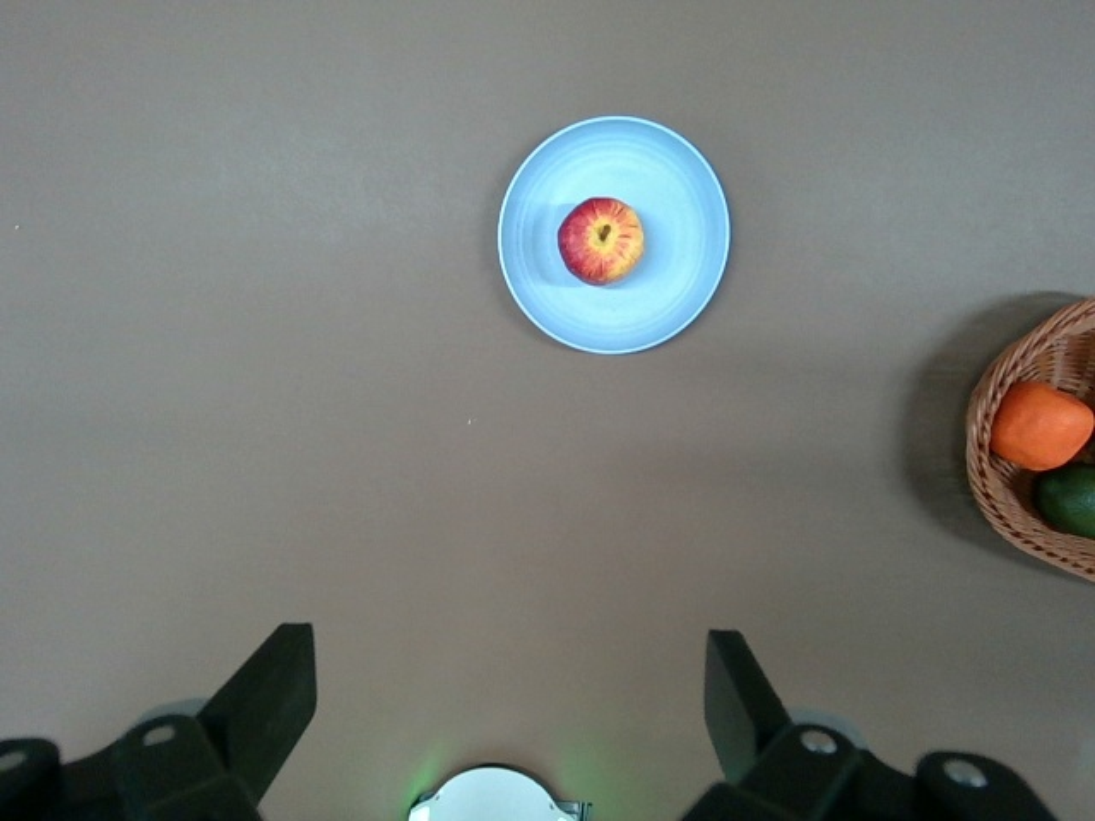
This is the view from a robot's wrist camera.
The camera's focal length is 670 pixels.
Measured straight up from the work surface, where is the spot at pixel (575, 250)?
2.6 inches

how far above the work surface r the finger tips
18.6 inches

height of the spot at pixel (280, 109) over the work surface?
0.0 inches

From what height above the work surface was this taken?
24.3 inches

